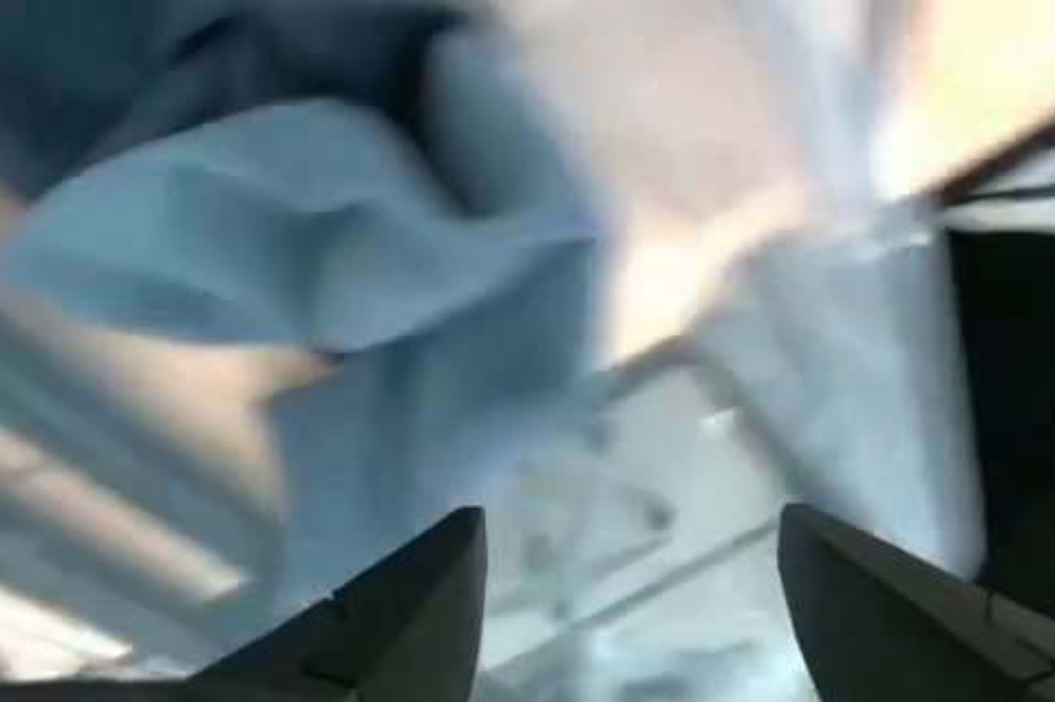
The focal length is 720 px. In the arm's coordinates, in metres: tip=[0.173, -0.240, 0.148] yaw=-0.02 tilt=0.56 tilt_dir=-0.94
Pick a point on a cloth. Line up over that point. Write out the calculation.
Cloth: pixel (347, 224)
Going straight down, the gripper lands at: (428, 157)
Gap right in the image ≈ -0.026 m
Gap up in the image ≈ -0.008 m
Image right, in the arm's axes = (cos(yaw), sin(yaw)) = (cos(-0.02), sin(-0.02)) = (1.000, -0.020)
Image up, in the arm's axes = (-sin(yaw), cos(yaw)) = (0.020, 1.000)
Move = gap right × image right + gap up × image up = -0.026 × (1.000, -0.020) + (-0.008) × (0.020, 1.000) = (-0.026, -0.007) m
Goal = tip + move = (0.173, -0.240) + (-0.026, -0.007) = (0.147, -0.247) m
Distance to move = √((-0.026)² + (-0.007)²) = 0.027 m
Lined up before the move (within 0.02 m)? 0.027 ≥ 0.02, so no
